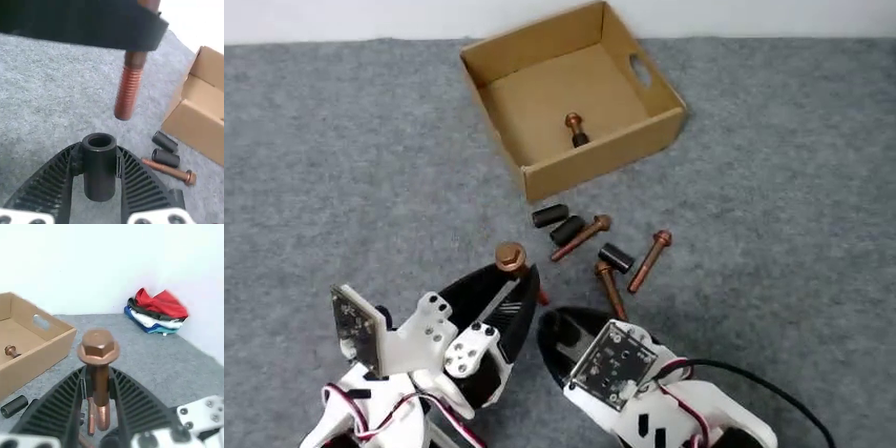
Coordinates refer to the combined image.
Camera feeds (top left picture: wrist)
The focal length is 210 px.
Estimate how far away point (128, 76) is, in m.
0.09
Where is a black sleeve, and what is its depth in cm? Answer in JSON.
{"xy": [99, 168], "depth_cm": 11.7}
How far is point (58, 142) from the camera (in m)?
0.27
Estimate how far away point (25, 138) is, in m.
0.26
